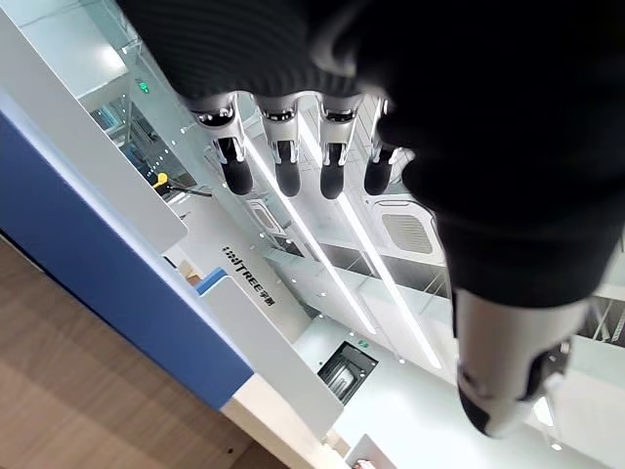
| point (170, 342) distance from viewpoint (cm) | 17.4 |
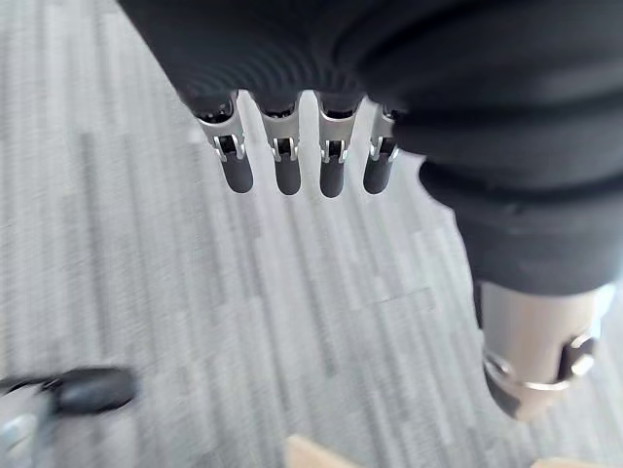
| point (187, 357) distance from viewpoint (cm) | 54.6 |
